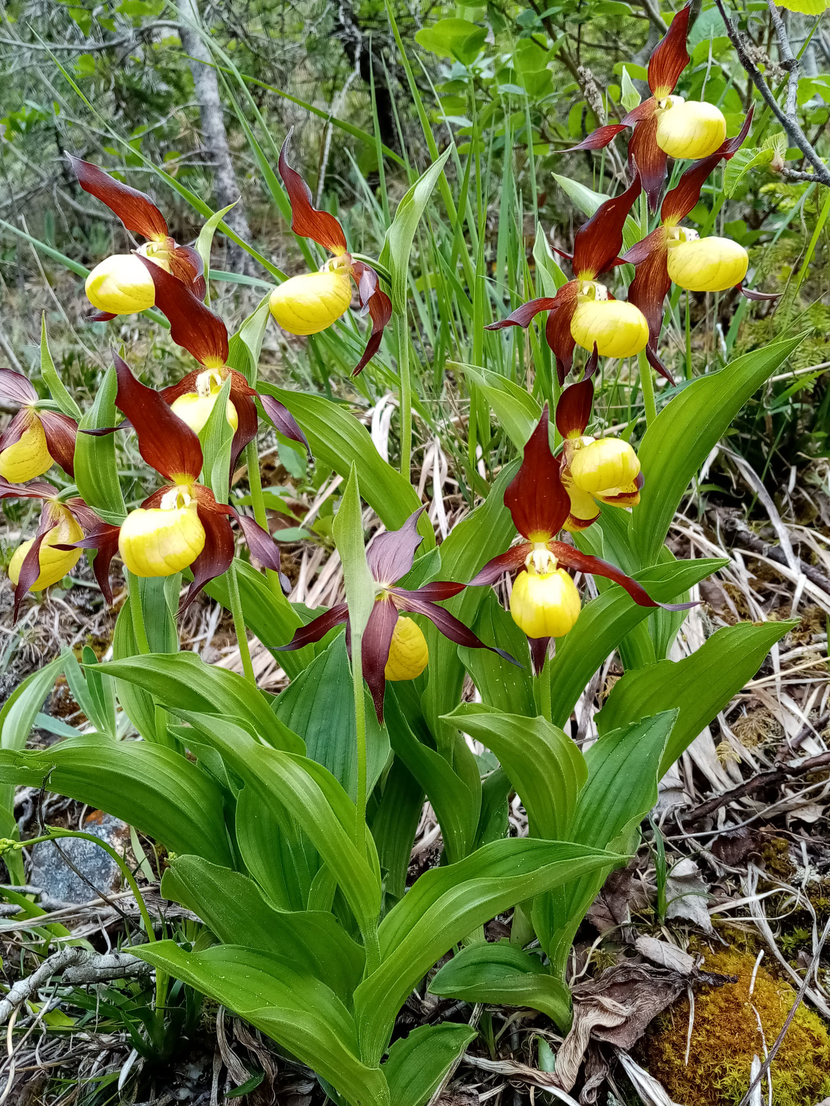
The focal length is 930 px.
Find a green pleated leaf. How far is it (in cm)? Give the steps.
Location: (503, 980)
Endpoints: (444, 965), (570, 998)
Span in pixels = √((570 − 444)² + (998 − 965)²) = 130 px
Physical span ≈ 6.2 cm
Depth = focal length × physical span ÷ span in pixels = 930 × 6.2 ÷ 130 = 44.4 cm
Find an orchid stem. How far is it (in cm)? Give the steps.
Location: (404, 392)
Endpoints: (402, 312), (408, 480)
Span in pixels = √((408 − 402)² + (480 − 312)²) = 168 px
Physical span ≈ 9.0 cm
Depth = focal length × physical span ÷ span in pixels = 930 × 9.0 ÷ 168 = 49.8 cm
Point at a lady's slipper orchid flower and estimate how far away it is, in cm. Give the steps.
Location: (546, 553)
Endpoints: (541, 668), (546, 407)
Span in pixels = √((546 − 541)² + (668 − 407)²) = 261 px
Physical span ≈ 11.1 cm
Depth = focal length × physical span ÷ span in pixels = 930 × 11.1 ÷ 261 = 39.6 cm
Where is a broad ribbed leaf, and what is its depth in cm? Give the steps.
Location: (458, 917)
Endpoints: (354, 1001), (564, 842)
Span in pixels = √((564 − 354)² + (1001 − 842)²) = 263 px
Physical span ≈ 10.9 cm
Depth = focal length × physical span ÷ span in pixels = 930 × 10.9 ÷ 263 = 38.5 cm
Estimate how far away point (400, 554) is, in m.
0.393
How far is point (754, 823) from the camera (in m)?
0.570
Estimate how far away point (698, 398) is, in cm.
47.8
